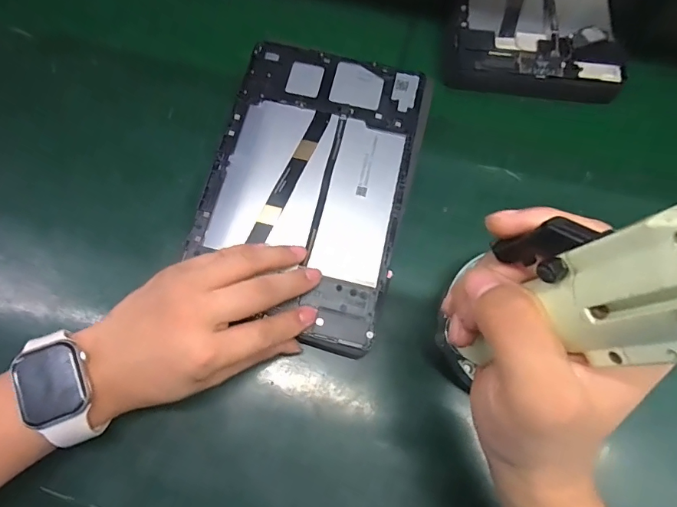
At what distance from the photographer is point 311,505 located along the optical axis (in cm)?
29.6

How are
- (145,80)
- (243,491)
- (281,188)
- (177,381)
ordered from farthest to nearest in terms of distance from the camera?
(145,80), (281,188), (243,491), (177,381)

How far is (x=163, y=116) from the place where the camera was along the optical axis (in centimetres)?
37.8

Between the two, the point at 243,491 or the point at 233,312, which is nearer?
the point at 233,312

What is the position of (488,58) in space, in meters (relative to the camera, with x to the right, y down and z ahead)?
(0.130, -0.172, 0.401)

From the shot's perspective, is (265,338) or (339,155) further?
(339,155)

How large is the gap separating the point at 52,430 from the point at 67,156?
218 millimetres

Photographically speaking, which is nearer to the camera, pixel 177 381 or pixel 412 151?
pixel 177 381

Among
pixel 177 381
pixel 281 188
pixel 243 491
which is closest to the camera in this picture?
pixel 177 381

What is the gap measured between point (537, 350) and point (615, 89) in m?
0.345

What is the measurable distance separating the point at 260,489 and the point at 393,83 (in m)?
0.331

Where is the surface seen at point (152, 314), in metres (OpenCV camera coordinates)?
(-0.111, 0.036, 0.254)

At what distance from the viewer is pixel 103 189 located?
0.350m

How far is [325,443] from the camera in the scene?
0.309 metres

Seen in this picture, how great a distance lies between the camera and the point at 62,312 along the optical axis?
32.5 cm

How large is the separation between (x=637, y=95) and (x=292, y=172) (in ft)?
1.032

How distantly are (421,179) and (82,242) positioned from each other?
0.278 m

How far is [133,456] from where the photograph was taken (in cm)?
29.0

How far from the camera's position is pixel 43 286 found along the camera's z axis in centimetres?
32.4

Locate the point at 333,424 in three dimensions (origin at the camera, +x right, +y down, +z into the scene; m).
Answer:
(-0.005, 0.121, 0.313)

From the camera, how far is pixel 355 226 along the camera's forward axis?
1.109 ft

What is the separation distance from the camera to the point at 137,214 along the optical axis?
1.168 feet

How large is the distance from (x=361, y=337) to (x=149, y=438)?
163mm
